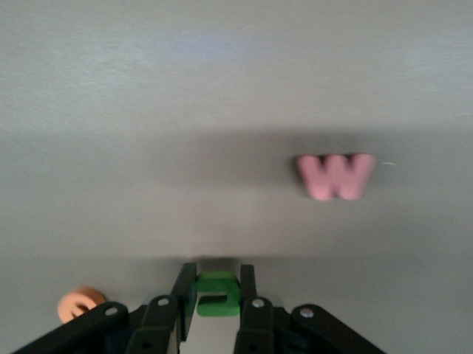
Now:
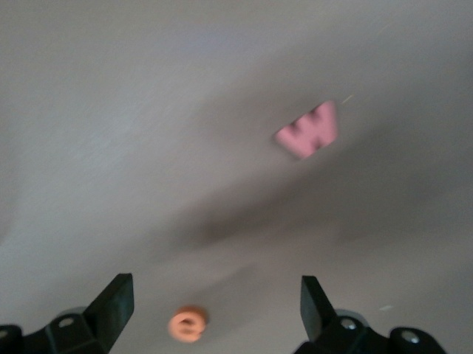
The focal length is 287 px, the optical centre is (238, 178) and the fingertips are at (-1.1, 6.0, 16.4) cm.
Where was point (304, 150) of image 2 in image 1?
[318, 191]
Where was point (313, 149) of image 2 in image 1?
[329, 196]
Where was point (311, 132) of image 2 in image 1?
[336, 177]
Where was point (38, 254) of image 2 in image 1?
out of view
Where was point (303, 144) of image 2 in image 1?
[321, 185]
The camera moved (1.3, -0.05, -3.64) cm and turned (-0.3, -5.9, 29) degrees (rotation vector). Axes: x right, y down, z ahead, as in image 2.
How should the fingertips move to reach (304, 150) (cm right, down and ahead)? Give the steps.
Match in image 1: (318, 191)
Lens distortion: small
With the camera's turn undone = (318, 191) rotated by (0.3, 5.9, -29) degrees = (345, 141)
Shift in x = 345 - 304 = 41 px
Pixels from centre = 345 - 238 = 107 px
Depth = (focal length * move right - pixels from centre * move ahead) / shift = (287 * 1.3 - 107 * (-3.64)) / 41 = (373.1 - (-389.48)) / 41 = 762.58 / 41 = 18.6 cm
Right of the camera = (x - centre x) * depth / focal length = (304 - 238) * 18.6 / 287 = 4.3 cm
Down from the camera = (y - centre y) * depth / focal length = (150 - 178) * 18.6 / 287 = -1.8 cm
From the fingertips = (right, down, depth) - fingertips = (4.3, -1.8, 18.6) - (-1.1, 6.0, 16.4) = (5.4, -7.8, 2.2) cm
Would the fingertips close on that exact spot? no
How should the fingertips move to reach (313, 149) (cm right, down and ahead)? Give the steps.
Match in image 1: (329, 196)
Lens distortion: small
With the camera's turn undone = (329, 196) rotated by (0.3, 5.9, -29) degrees = (358, 140)
Shift in x = 358 - 313 = 45 px
Pixels from centre = 358 - 238 = 120 px
Depth = (focal length * move right - pixels from centre * move ahead) / shift = (287 * 1.3 - 120 * (-3.64)) / 45 = (373.1 - (-436.8)) / 45 = 809.9 / 45 = 18.0 cm
Right of the camera = (x - centre x) * depth / focal length = (313 - 238) * 18.0 / 287 = 4.7 cm
Down from the camera = (y - centre y) * depth / focal length = (149 - 178) * 18.0 / 287 = -1.8 cm
From the fingertips = (right, down, depth) - fingertips = (4.7, -1.8, 18.0) - (-1.1, 6.0, 16.4) = (5.8, -7.8, 1.6) cm
Would the fingertips close on that exact spot? no
